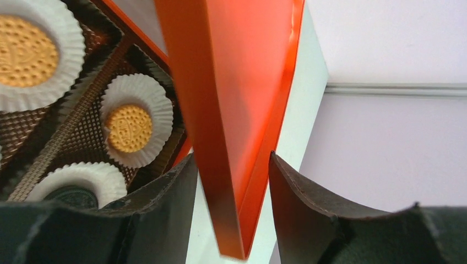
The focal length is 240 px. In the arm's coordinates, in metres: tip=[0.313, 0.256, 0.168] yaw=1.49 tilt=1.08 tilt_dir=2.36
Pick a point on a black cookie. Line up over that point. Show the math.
Black cookie: at (69, 196)
Going straight down, the gripper lands at: (125, 135)
Error right in the picture: about -0.053 m
Error up in the picture: about -0.047 m
Picture right, in the arm's axes = (cos(yaw), sin(yaw)) = (cos(1.49), sin(1.49)) = (0.081, 0.997)
Picture up, in the arm's axes = (-sin(yaw), cos(yaw)) = (-0.997, 0.081)
Move = error right * picture right + error up * picture up = -0.053 * (0.081, 0.997) + (-0.047) * (-0.997, 0.081) = (0.043, -0.057) m
New position = tip + move = (0.313, 0.256) + (0.043, -0.057) = (0.356, 0.199) m
Length of the move = sqrt(0.043^2 + (-0.057)^2) = 0.071 m
Lined up before moving (within 0.02 m)? 0.071 >= 0.02, so no
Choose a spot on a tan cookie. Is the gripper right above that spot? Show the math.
Tan cookie: at (128, 128)
Going straight down, the gripper lands at: (125, 135)
Error right in the picture: about 0.004 m
Error up in the picture: about 0.006 m
Picture right, in the arm's axes = (cos(yaw), sin(yaw)) = (cos(1.49), sin(1.49)) = (0.081, 0.997)
Picture up, in the arm's axes = (-sin(yaw), cos(yaw)) = (-0.997, 0.081)
Move = error right * picture right + error up * picture up = 0.004 * (0.081, 0.997) + 0.006 * (-0.997, 0.081) = (-0.006, 0.004) m
New position = tip + move = (0.313, 0.256) + (-0.006, 0.004) = (0.307, 0.260) m
Length of the move = sqrt((-0.006)^2 + 0.004^2) = 0.007 m
Lined up (within 0.02 m)? 0.007 < 0.02, so yes
